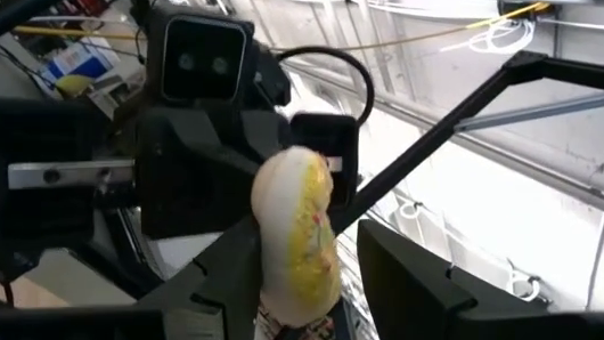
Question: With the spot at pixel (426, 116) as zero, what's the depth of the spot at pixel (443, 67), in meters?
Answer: -0.49 metres

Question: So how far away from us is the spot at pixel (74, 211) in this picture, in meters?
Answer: 0.16 metres

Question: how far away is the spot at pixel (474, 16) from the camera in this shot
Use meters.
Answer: 2.26 metres

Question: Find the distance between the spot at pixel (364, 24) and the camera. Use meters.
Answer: 3.22 metres

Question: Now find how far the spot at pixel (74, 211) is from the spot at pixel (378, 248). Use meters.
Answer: 0.14 metres

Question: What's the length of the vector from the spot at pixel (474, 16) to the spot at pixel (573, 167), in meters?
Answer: 1.17 metres

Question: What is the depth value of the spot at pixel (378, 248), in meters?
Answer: 0.09 metres

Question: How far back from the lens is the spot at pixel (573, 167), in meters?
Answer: 2.46 metres

